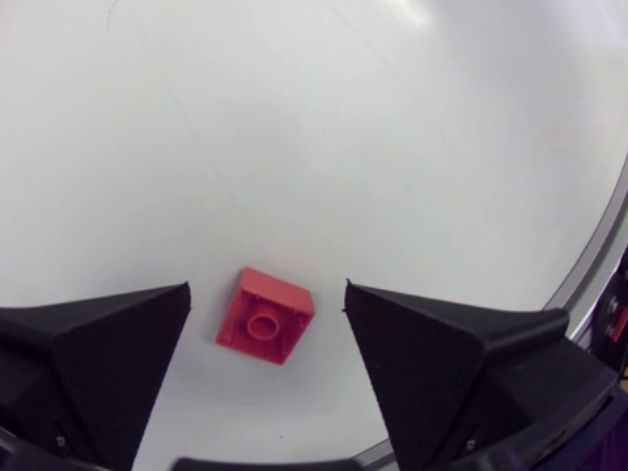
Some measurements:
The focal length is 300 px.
Camera-to-spot at (69, 162) range, in inches?
4.1
Give me the range from the camera to the spot at (130, 209). Answer in inches.
4.6
Compute the depth of the spot at (213, 383) in camera coordinates. Answer in inches.
6.0
Calculate the distance from the flat red brick at (267, 315) to the spot at (69, 162). Answer in inches.
4.7
Tell me the distance from the viewpoint to the flat red brick at (267, 315). Answer in inches.
4.7
